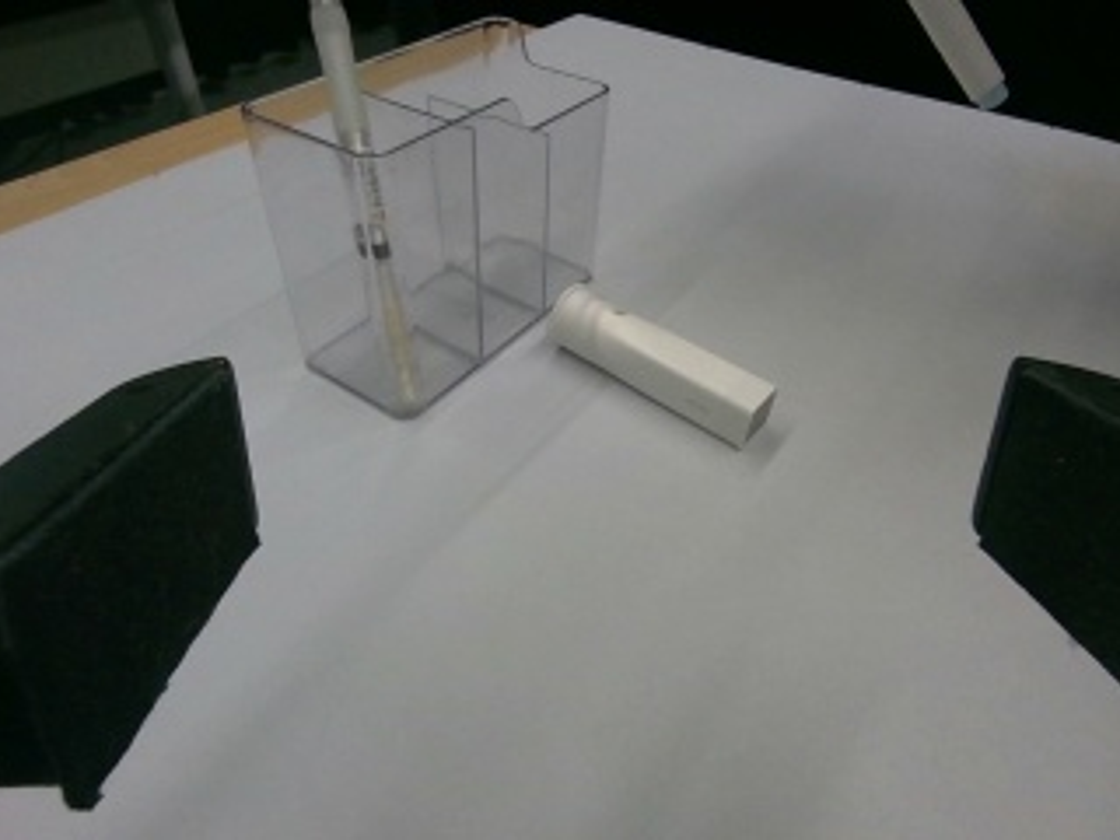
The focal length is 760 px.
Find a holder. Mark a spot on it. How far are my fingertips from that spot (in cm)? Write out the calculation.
Where the fingertips would meet: pixel (593, 387), depth ~ 10.8 cm
Holder: pixel (432, 225), depth ~ 24.1 cm
Forward = object depth - fingertip depth = 24.1 - 10.8 = 13.3 cm
Right of the fingertips ~ -4.5 cm
Down from the fingertips ~ -5.7 cm
Straight-line distance = sqrt(forward**2 + right**2 + down**2) = sqrt(13.3**2 + (-4.5)**2 + (-5.7)**2) = 15.2 cm
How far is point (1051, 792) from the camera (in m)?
0.187
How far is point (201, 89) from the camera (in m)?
2.103
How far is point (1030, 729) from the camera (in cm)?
19.8
